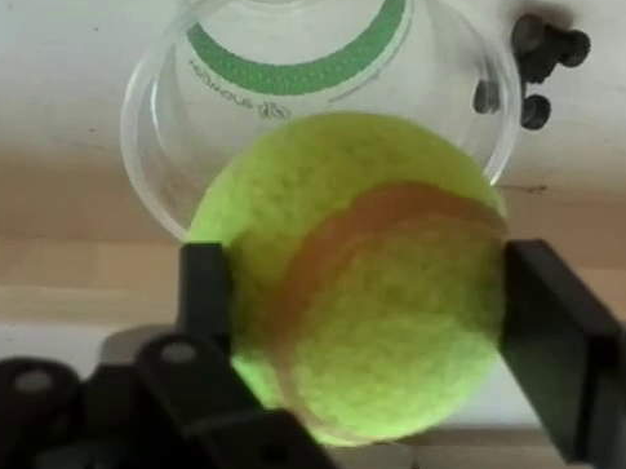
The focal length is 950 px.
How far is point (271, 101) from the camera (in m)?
0.292
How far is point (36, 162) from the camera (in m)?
0.368
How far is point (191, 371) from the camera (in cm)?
12.0
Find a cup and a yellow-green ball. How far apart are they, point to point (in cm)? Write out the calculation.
Cup: at (314, 29), depth ≈ 32.8 cm
Yellow-green ball: at (349, 209), depth ≈ 15.5 cm
Offset across the image ≈ 5.8 cm
Depth offset = 32.8 - 15.5 = 17.3 cm
Distance = √(offset across the image² + depth offset²) = √(5.8² + 17.3²) = 18.2 cm
